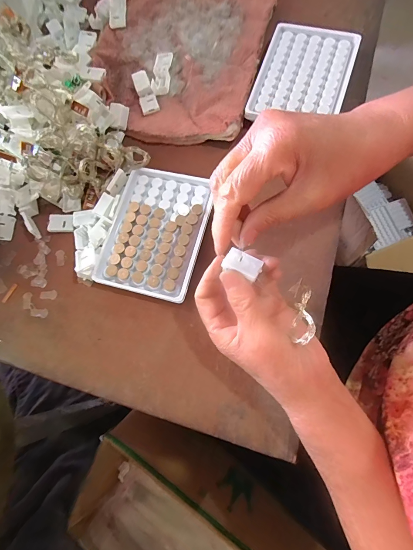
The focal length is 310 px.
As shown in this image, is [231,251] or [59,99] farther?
[59,99]

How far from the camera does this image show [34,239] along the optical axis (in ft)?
1.11

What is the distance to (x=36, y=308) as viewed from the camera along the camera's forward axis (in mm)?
315

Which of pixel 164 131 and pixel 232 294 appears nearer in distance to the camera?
pixel 232 294

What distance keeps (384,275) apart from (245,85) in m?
0.34

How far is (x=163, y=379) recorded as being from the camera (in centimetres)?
28.3

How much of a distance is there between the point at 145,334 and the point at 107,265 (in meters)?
0.08

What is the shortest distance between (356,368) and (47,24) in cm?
61.7

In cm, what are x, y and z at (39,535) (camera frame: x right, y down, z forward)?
(-32.0, 50.0, 59.7)

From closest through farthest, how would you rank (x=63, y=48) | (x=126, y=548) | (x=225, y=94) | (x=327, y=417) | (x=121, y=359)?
(x=327, y=417)
(x=121, y=359)
(x=225, y=94)
(x=63, y=48)
(x=126, y=548)

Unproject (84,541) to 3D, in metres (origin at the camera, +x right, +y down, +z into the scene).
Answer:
(-0.232, 0.508, 0.591)

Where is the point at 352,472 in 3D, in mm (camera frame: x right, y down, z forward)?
(103, 140, 220)

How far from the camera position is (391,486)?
0.22 metres

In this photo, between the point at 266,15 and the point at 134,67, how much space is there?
0.548ft

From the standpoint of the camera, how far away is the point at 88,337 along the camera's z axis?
0.30 m

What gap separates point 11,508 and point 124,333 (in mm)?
576

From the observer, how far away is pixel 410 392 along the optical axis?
250 mm

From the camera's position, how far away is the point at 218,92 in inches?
13.56

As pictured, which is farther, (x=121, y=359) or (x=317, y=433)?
(x=121, y=359)

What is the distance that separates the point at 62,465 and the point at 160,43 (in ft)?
2.50

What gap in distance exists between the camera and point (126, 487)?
680 mm

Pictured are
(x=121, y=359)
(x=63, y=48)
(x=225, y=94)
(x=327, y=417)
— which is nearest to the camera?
(x=327, y=417)

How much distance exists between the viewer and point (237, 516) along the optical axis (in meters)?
0.46
